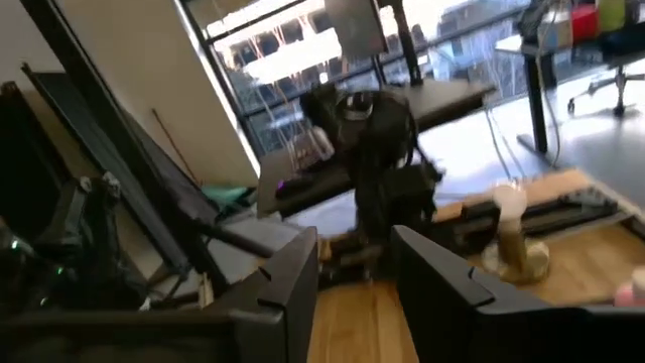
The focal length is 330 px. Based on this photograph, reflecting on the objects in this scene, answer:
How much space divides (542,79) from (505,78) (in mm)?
1195

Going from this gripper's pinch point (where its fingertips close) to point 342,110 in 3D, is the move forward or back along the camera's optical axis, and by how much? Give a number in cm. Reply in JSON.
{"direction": "forward", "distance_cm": 43.0}

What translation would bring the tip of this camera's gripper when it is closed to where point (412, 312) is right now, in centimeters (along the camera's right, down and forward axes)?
(1.2, 1.6, -2.3)

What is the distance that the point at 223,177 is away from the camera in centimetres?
387.8

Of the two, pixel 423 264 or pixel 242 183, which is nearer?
pixel 423 264

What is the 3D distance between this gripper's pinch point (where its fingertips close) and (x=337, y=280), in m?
0.560

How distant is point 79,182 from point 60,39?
0.369 m

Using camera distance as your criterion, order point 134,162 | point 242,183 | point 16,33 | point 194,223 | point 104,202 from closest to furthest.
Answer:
1. point 134,162
2. point 194,223
3. point 104,202
4. point 16,33
5. point 242,183

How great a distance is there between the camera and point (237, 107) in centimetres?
364.5

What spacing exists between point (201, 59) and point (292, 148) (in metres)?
2.592

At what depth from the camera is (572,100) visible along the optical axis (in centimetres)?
285.3

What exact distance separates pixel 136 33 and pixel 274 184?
3174mm

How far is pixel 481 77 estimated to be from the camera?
3.219m

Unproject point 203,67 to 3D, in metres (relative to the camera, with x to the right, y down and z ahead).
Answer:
(-1.302, -1.180, 3.358)

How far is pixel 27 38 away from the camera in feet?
7.683

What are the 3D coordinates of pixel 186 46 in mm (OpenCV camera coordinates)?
(-1440, -1361, 3283)

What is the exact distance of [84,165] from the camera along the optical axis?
2.282 m

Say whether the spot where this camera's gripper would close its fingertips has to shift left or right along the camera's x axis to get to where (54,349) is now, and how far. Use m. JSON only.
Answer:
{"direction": "left", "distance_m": 0.040}

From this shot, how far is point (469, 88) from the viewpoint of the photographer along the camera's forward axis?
0.984 meters

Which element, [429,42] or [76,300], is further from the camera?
[429,42]

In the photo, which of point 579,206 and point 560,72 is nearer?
point 579,206

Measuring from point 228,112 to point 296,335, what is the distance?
3.765m

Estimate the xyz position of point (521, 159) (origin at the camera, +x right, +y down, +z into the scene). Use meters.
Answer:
(1.430, -0.158, 2.405)

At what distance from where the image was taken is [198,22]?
129.66 inches

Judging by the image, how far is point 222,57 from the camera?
3.425 metres

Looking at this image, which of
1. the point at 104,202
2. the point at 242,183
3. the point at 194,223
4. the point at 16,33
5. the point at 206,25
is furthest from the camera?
the point at 242,183

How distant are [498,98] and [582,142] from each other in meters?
1.186
